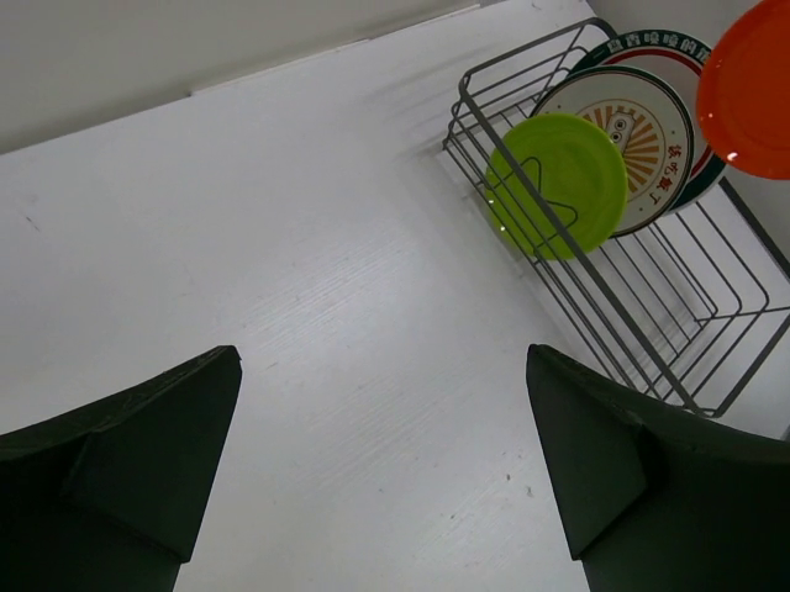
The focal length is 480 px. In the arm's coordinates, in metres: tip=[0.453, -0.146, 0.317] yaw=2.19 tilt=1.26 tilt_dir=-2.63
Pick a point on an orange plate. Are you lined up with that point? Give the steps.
Orange plate: at (744, 83)
Going straight down, the gripper lands at: (281, 436)
Error right in the image ≈ 0.326 m
Error up in the image ≈ 0.264 m
Image right, in the arm's axes = (cos(yaw), sin(yaw)) = (cos(2.19), sin(2.19)) = (-0.580, 0.814)
Image up, in the arm's axes = (-sin(yaw), cos(yaw)) = (-0.814, -0.580)
Move = error right · image right + error up · image up = 0.326 · (-0.580, 0.814) + 0.264 · (-0.814, -0.580) = (-0.404, 0.112) m
New position = tip + move = (0.453, -0.146) + (-0.404, 0.112) = (0.049, -0.034) m
Length of the move = √((-0.404)² + 0.112²) = 0.419 m
Lined up (within 0.02 m)? 0.419 ≥ 0.02, so no
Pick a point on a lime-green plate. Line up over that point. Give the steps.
Lime-green plate: at (565, 154)
Going straight down, the gripper lands at: (281, 436)
Error right in the image ≈ 0.243 m
Error up in the image ≈ 0.263 m
Image right, in the arm's axes = (cos(yaw), sin(yaw)) = (cos(2.19), sin(2.19)) = (-0.580, 0.814)
Image up, in the arm's axes = (-sin(yaw), cos(yaw)) = (-0.814, -0.580)
Move = error right · image right + error up · image up = 0.243 · (-0.580, 0.814) + 0.263 · (-0.814, -0.580) = (-0.355, 0.045) m
New position = tip + move = (0.453, -0.146) + (-0.355, 0.045) = (0.098, -0.101) m
Length of the move = √((-0.355)² + 0.045²) = 0.358 m
Lined up to begin with (within 0.02 m)? 0.358 ≥ 0.02, so no
